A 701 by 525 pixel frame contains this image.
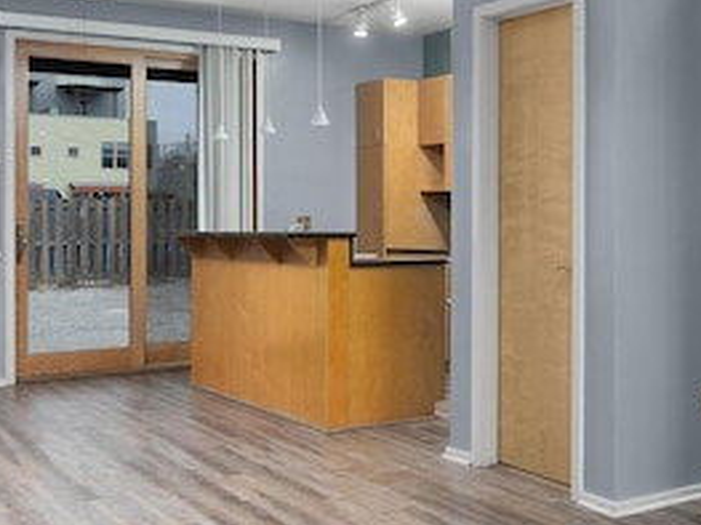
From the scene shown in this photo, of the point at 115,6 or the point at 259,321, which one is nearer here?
the point at 259,321

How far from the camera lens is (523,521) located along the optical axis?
411 centimetres

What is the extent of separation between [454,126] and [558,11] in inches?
35.3

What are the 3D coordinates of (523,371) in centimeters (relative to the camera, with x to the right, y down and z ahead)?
(79, 50, 477)

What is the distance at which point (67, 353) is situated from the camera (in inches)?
322

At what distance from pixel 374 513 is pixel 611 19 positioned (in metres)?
2.20

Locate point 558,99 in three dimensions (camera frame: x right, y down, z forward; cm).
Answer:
(91, -71, 449)

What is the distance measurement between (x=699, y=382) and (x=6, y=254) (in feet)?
17.5

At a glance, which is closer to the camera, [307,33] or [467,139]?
[467,139]

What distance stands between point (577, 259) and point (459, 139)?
111 centimetres

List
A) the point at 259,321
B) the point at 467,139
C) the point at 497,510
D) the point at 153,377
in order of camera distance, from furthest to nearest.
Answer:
1. the point at 153,377
2. the point at 259,321
3. the point at 467,139
4. the point at 497,510

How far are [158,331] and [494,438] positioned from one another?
415cm

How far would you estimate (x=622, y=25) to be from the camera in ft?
13.2

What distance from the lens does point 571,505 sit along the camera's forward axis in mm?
4281

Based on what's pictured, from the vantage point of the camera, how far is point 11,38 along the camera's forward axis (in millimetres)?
7845

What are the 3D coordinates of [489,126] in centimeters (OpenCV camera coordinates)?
(65, -64, 485)

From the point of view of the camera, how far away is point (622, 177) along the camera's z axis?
4084 mm

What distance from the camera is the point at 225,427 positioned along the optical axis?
244 inches

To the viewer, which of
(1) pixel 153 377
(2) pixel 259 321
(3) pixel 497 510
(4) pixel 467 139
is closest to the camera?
(3) pixel 497 510

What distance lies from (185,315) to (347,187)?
171 cm

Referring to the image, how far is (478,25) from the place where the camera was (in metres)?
4.84

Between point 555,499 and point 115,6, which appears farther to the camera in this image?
point 115,6

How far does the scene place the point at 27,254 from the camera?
8068 millimetres
